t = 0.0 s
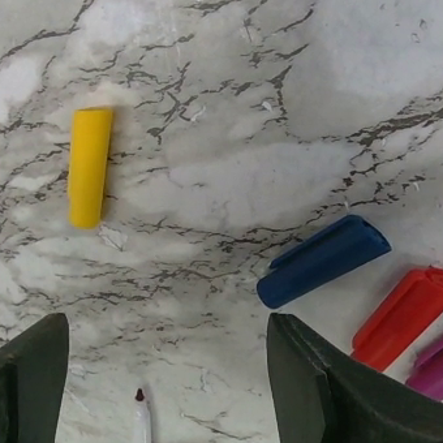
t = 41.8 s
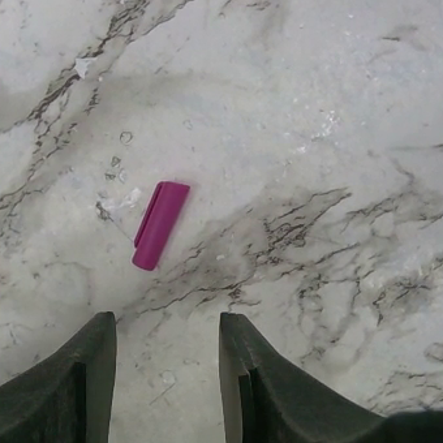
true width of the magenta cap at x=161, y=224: 14 millimeters.
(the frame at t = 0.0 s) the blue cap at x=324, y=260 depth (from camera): 152 millimeters.
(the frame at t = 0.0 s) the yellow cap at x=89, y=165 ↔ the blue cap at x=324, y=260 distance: 80 millimeters.
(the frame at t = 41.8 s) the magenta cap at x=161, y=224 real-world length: 41 millimeters.
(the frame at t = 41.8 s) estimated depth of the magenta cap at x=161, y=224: 227 millimeters.
